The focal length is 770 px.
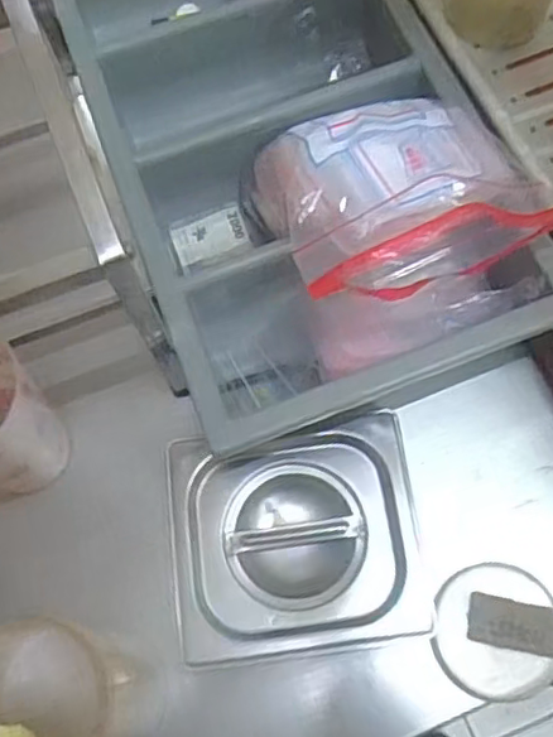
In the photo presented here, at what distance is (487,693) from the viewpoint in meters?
0.535

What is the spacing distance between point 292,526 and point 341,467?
57 millimetres

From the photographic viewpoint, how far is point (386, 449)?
1.911 feet

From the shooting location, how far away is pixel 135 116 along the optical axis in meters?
0.688

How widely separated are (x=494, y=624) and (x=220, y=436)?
0.754ft

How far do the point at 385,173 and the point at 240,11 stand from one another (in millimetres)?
260

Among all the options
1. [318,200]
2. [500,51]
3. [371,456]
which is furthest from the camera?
[500,51]

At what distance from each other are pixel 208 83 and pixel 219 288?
0.220 metres

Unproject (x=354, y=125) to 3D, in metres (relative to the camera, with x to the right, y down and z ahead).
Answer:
(0.055, -0.172, 0.539)

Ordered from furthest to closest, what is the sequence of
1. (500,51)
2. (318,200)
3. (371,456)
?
(500,51) → (371,456) → (318,200)

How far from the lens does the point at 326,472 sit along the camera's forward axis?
0.585m

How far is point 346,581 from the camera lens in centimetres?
56.4

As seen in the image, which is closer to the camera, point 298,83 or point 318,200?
point 318,200

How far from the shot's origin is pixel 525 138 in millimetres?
631

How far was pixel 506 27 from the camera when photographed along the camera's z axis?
2.071ft

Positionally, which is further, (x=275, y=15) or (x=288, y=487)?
(x=275, y=15)

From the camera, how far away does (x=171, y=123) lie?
70.3cm

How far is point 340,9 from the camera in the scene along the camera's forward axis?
681mm

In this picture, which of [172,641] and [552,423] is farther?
[552,423]

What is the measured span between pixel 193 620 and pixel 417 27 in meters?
0.498

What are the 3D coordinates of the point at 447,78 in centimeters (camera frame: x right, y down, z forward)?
(14.1, -23.8, 62.2)

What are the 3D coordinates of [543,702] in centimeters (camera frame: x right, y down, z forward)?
(44.5, 55.5, 131.2)

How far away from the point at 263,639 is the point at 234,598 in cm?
3.4
